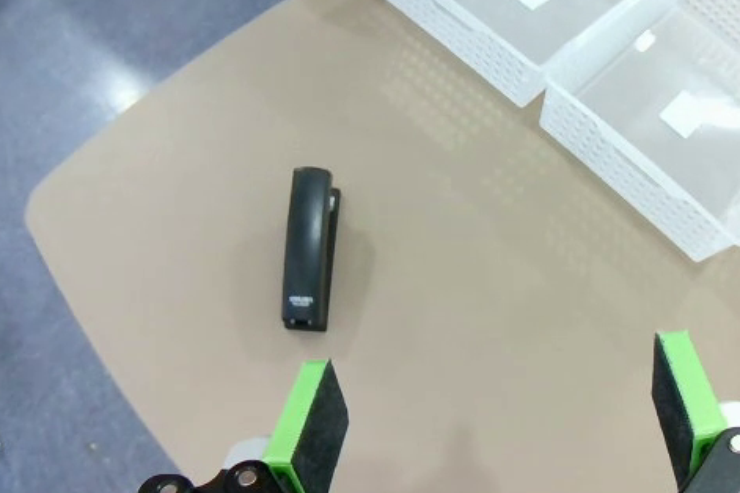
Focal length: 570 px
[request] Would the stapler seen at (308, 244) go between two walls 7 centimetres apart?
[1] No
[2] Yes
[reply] 2
